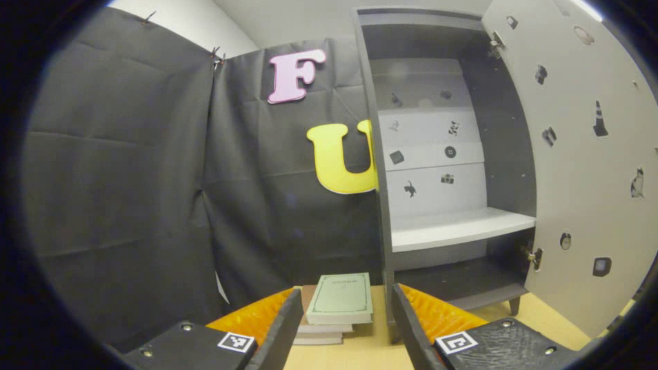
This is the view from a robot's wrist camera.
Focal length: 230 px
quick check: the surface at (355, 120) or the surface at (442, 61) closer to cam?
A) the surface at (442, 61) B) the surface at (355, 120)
A)
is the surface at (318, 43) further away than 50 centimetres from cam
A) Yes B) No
A)
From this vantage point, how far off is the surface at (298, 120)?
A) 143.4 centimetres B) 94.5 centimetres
B)
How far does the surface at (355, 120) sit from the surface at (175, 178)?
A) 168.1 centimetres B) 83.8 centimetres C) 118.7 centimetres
B)
